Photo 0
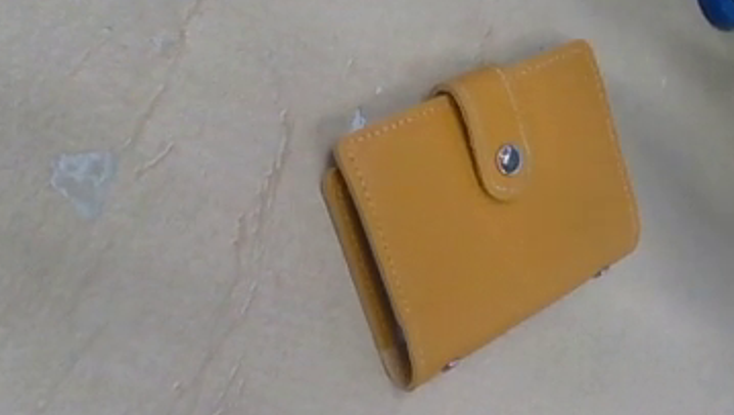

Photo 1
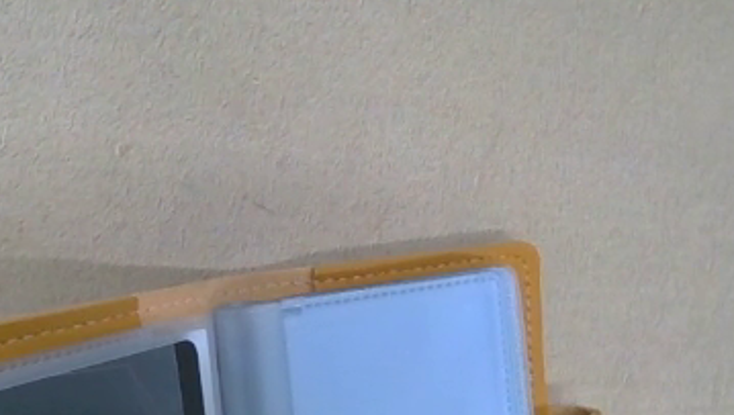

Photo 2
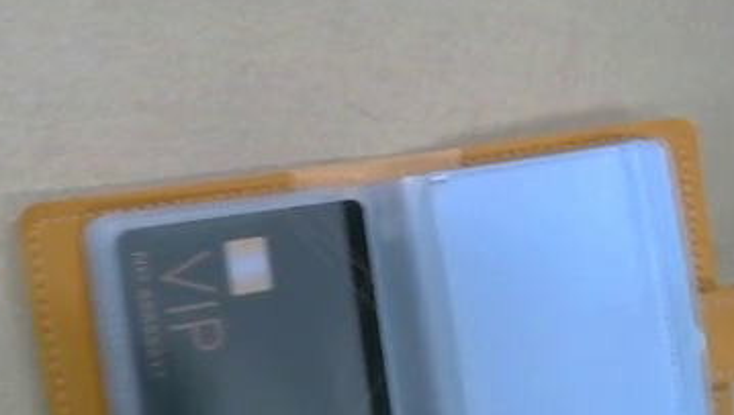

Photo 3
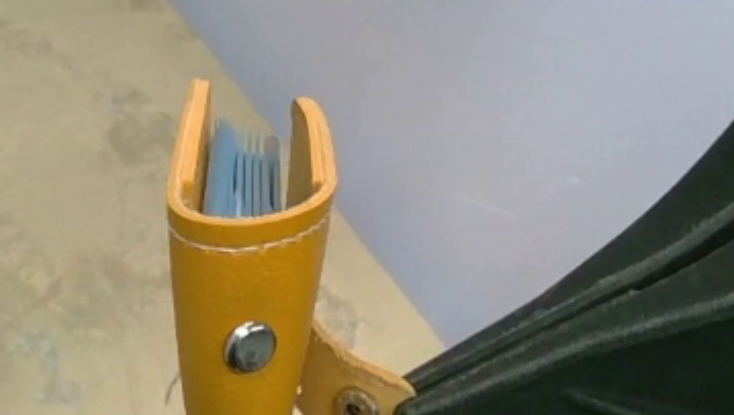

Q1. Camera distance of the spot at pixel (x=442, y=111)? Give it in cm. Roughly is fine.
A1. About 78 cm.

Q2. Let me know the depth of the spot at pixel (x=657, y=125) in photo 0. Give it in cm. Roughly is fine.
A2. Roughly 34 cm from the viewpoint.

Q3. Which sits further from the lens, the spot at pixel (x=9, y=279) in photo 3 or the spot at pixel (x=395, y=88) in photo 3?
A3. The spot at pixel (x=395, y=88) in photo 3 is further away.

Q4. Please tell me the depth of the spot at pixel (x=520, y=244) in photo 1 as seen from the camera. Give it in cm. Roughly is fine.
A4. I'd estimate 21 cm.

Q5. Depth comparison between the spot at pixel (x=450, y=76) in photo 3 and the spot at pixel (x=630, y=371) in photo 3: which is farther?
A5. I think the spot at pixel (x=450, y=76) in photo 3.

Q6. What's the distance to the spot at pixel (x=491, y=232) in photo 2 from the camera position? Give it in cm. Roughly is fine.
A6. 20 cm.

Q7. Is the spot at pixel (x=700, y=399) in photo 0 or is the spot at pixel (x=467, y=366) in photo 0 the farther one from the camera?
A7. the spot at pixel (x=700, y=399) in photo 0

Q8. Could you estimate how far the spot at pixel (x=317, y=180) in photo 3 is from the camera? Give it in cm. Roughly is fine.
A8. 11 cm from the camera.

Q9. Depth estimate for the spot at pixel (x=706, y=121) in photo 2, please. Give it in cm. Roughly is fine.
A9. Somewhere near 25 cm.

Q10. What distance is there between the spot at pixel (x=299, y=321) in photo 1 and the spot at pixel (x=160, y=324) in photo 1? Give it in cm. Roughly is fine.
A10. Close to 3 cm.

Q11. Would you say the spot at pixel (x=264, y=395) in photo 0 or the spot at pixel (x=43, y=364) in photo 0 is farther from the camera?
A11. That would be the spot at pixel (x=264, y=395) in photo 0.

